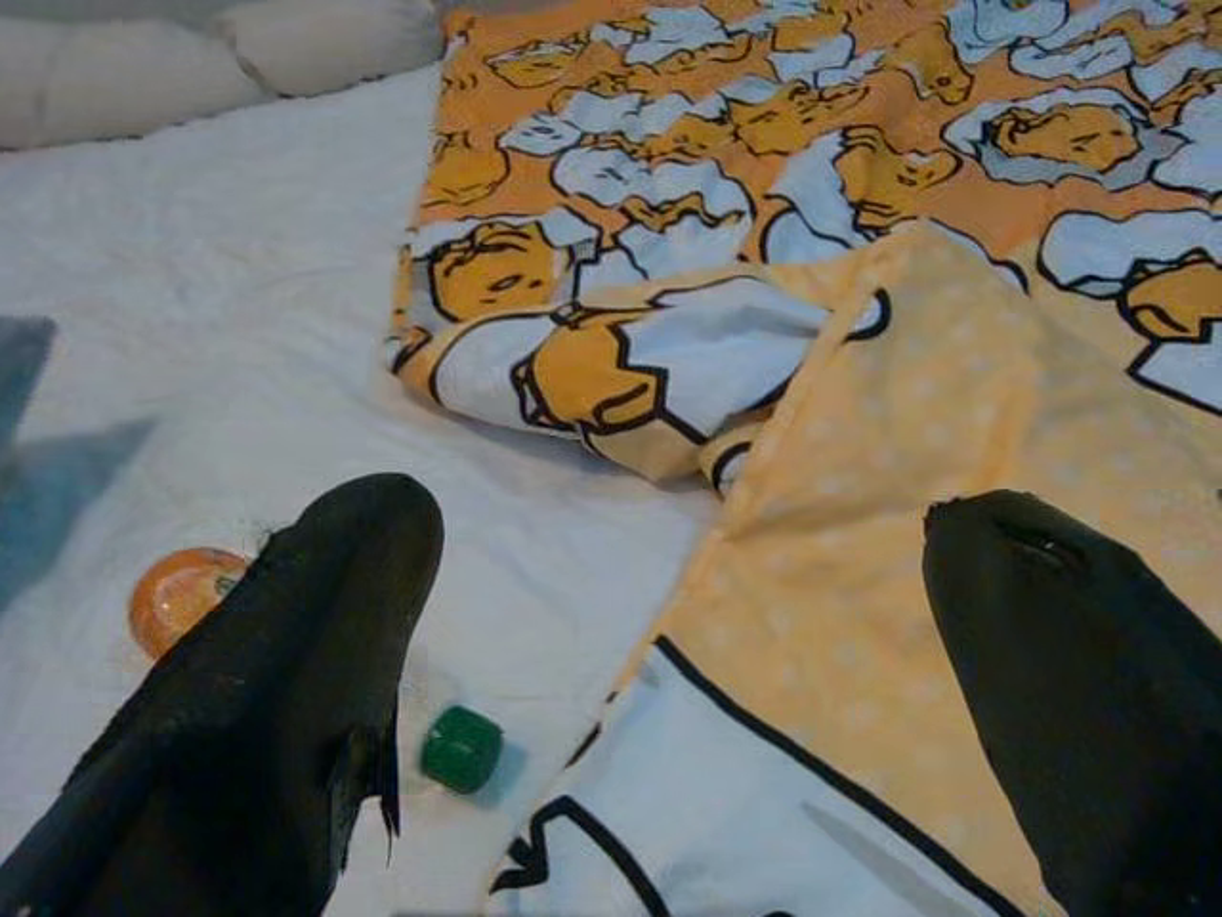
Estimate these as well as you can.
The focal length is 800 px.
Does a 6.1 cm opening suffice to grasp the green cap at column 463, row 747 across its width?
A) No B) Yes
B
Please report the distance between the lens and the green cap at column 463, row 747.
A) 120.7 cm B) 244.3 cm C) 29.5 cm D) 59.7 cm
C
